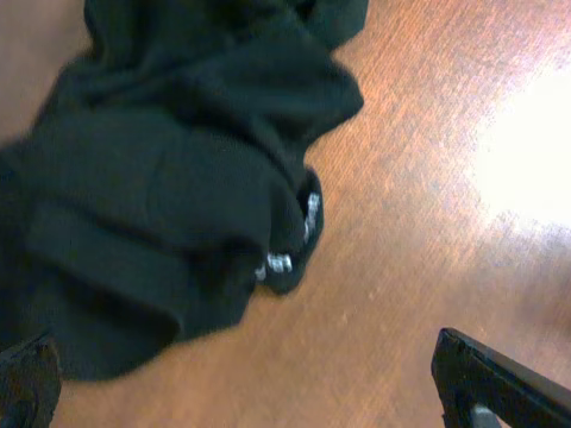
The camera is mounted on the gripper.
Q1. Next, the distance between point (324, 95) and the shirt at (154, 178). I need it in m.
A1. Estimated: 0.12 m.

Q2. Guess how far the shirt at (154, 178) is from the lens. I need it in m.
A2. About 0.23 m.

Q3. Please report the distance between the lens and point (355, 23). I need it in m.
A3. I'd estimate 0.27 m.

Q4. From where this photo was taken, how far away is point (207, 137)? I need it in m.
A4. 0.24 m or so.

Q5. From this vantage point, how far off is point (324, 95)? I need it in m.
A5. Depth: 0.26 m.

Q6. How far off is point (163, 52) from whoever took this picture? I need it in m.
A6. The camera is 0.26 m from point (163, 52).

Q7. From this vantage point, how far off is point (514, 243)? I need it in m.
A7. About 0.24 m.

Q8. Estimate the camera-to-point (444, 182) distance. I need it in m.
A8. 0.25 m or so.

